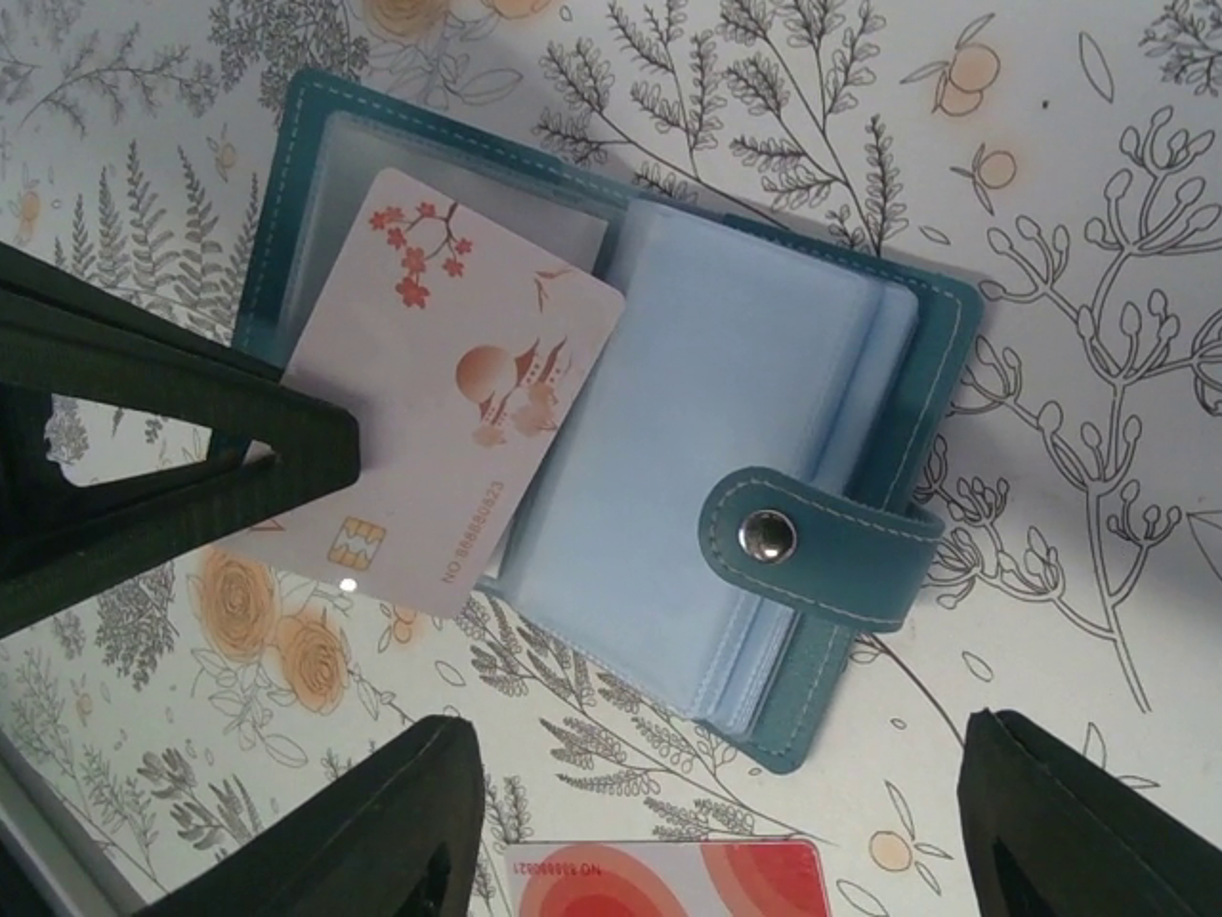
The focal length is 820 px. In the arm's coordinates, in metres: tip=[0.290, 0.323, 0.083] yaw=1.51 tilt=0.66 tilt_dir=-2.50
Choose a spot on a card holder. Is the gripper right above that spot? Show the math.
Card holder: at (848, 581)
Going straight down, the gripper lands at: (904, 652)
Offset right in the image ≈ -0.002 m
Offset up in the image ≈ 0.016 m
Image right, in the arm's axes = (cos(yaw), sin(yaw)) = (cos(1.51), sin(1.51)) = (0.061, 0.998)
Image up, in the arm's axes = (-sin(yaw), cos(yaw)) = (-0.998, 0.061)
Move = offset right × image right + offset up × image up = -0.002 × (0.061, 0.998) + 0.016 × (-0.998, 0.061) = (-0.016, -0.001) m
New position = tip + move = (0.290, 0.323) + (-0.016, -0.001) = (0.274, 0.322) m
Distance to move = √((-0.016)² + (-0.001)²) = 0.016 m
Lined up (within 0.02 m)? 0.016 < 0.02, so yes
